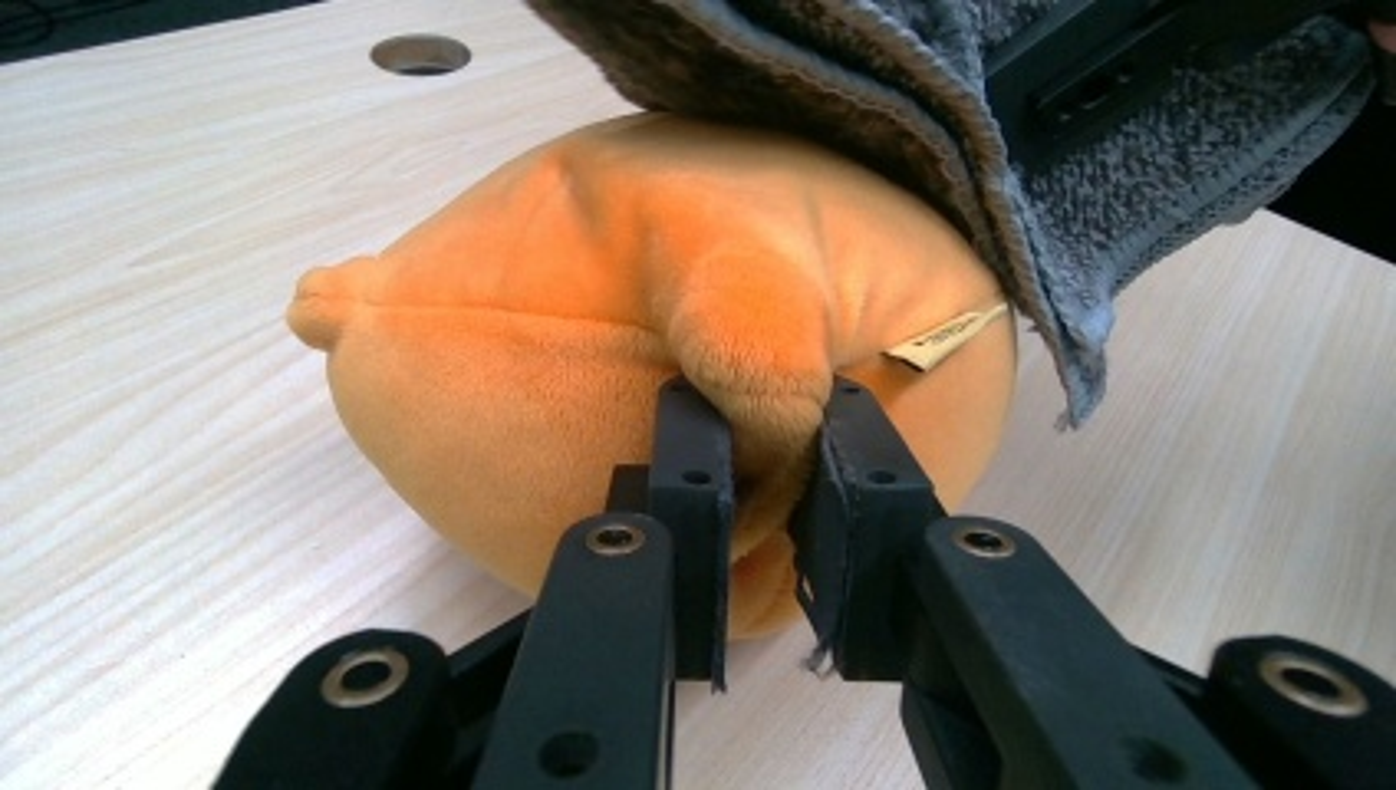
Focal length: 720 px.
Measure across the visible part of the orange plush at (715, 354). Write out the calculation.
Real size ≈ 10.6 cm
Edge pixels: (422, 516), (948, 227)
Apparent size = √((948 − 422)² + (516 − 227)²) = 600 px
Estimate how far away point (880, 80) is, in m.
0.12
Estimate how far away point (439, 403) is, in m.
0.11
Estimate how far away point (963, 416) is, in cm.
12.0
